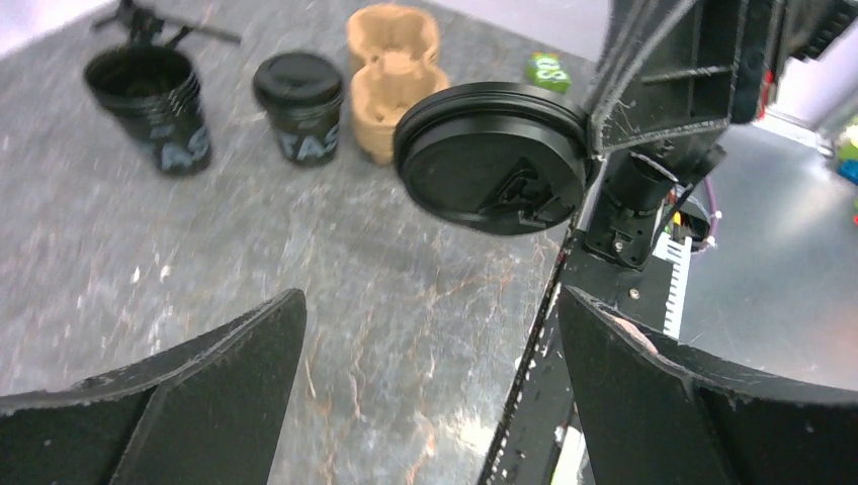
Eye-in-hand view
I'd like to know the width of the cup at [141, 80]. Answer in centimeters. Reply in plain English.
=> Probably around 8.2 centimeters.
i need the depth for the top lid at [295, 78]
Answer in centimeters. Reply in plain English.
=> It's about 41.6 centimeters away.
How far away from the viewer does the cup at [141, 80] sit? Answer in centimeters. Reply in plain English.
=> The camera is 42.3 centimeters from the cup at [141, 80].
